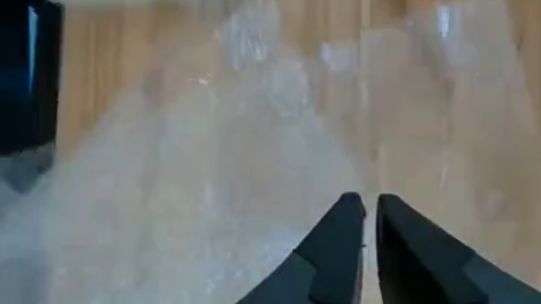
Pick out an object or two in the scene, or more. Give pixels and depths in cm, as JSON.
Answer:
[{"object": "bubble wrap", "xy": [311, 155], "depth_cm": 21.3}]

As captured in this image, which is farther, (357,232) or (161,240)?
(161,240)

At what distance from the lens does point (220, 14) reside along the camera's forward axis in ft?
0.740

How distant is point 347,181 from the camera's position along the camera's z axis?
207 millimetres

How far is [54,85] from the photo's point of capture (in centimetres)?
26.2

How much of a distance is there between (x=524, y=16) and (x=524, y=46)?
13 millimetres

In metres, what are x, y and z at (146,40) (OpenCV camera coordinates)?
(-0.060, -0.056, 0.240)

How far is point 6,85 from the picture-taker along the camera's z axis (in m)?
0.271

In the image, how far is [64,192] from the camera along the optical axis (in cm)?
25.9

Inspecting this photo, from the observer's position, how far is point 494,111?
184 mm

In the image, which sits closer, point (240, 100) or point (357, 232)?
point (357, 232)

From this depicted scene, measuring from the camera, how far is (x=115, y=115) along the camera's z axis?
24.7 centimetres

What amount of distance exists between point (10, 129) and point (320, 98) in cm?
17.4

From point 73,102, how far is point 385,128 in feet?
0.533

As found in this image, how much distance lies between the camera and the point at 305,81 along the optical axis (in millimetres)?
212

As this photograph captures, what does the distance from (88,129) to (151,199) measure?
0.050 metres

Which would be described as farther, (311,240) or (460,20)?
(460,20)

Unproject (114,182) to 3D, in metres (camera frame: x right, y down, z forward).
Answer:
(-0.078, 0.015, 0.248)
